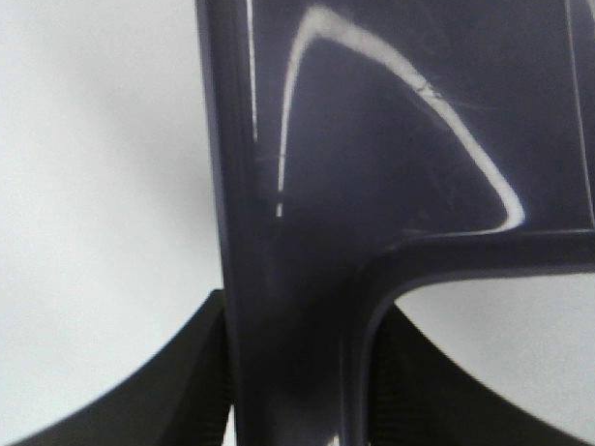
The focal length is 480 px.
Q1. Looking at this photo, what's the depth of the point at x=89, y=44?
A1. 16.6 cm

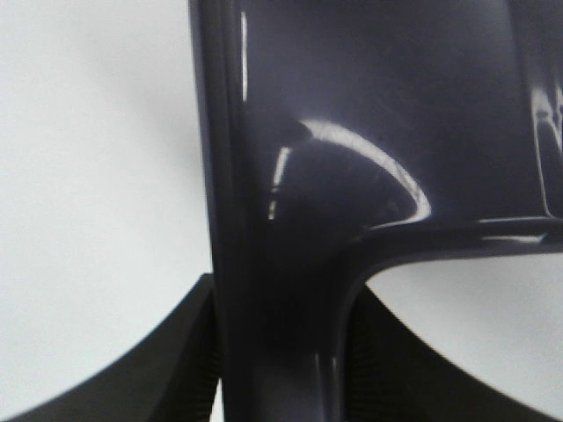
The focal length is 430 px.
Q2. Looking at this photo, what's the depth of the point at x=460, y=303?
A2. 16.2 cm

